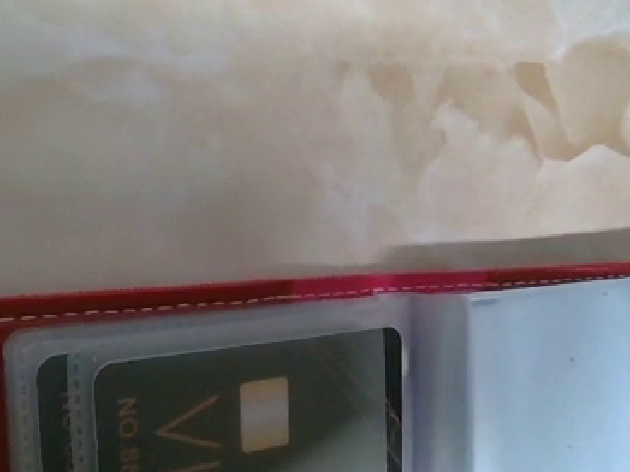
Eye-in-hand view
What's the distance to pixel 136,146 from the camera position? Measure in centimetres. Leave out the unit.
10.4
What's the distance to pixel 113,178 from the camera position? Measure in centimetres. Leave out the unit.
10.2
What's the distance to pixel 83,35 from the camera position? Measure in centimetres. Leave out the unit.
10.0
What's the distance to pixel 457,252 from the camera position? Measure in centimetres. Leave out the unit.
13.7
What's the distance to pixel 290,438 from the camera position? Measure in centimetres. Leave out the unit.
10.2
